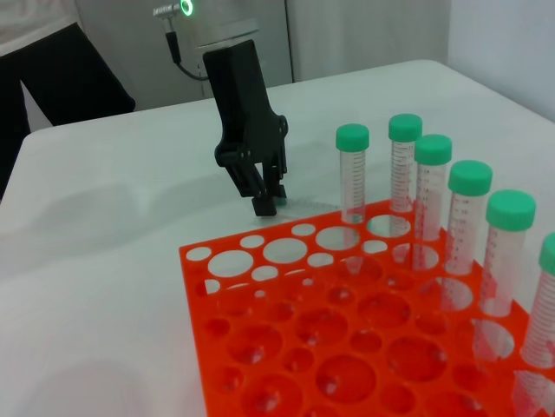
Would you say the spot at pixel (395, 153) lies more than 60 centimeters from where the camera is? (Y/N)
N
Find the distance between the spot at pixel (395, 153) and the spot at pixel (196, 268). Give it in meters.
0.161 meters
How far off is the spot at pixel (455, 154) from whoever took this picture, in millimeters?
577 millimeters
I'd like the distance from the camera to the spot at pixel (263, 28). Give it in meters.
2.017 meters
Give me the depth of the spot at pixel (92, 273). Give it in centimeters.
44.7 centimeters
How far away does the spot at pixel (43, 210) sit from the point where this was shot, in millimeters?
539 millimeters
